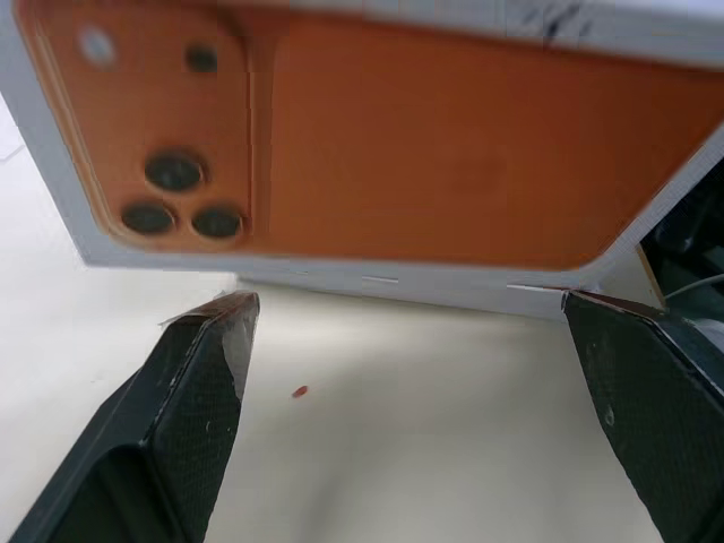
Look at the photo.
Point (275, 110) — depth in cm? Use a full sentence.
The photo places point (275, 110) at a depth of 10.1 centimeters.
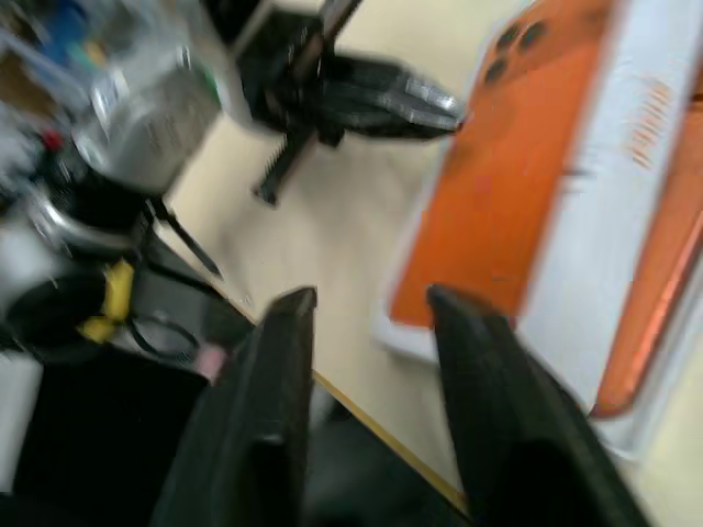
Point (232, 56) — depth in cm? Use a full sentence.
The photo places point (232, 56) at a depth of 17.4 centimeters.
